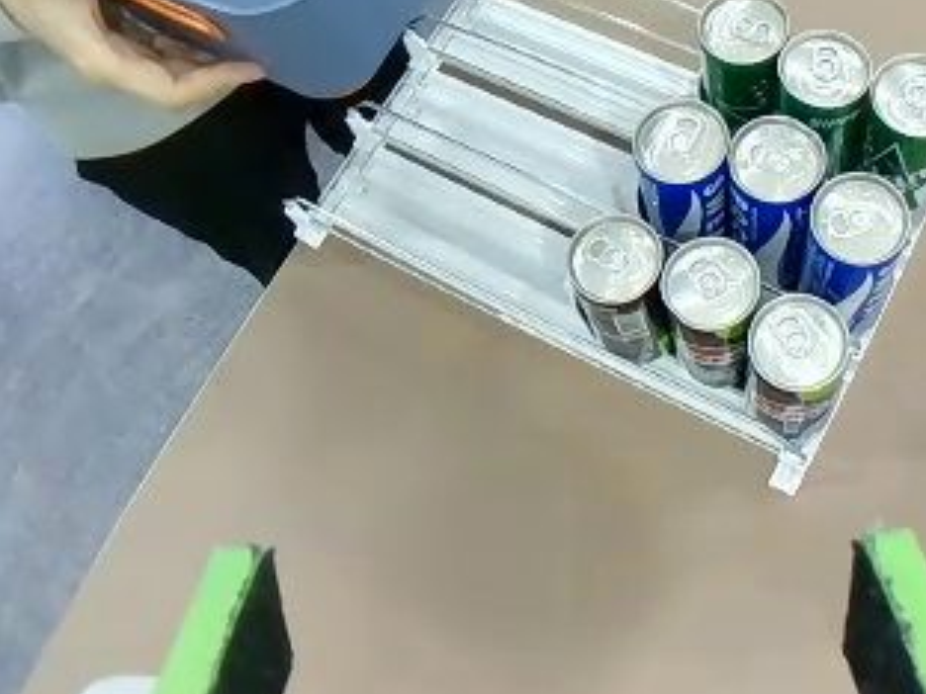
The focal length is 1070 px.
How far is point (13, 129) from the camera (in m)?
1.934
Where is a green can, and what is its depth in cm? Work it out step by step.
Pixel: (823, 69)
Edge pixels: (779, 102), (865, 102)
Apparent size = 865 − 779 = 86 px
Actual size ≈ 4.8 cm
Depth = focal length × actual size ÷ apparent size = 1070 × 4.8 ÷ 86 = 59.7 cm
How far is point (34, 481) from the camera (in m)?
1.628
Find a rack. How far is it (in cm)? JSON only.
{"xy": [494, 152], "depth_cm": 73.2}
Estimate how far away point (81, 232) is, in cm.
181.3
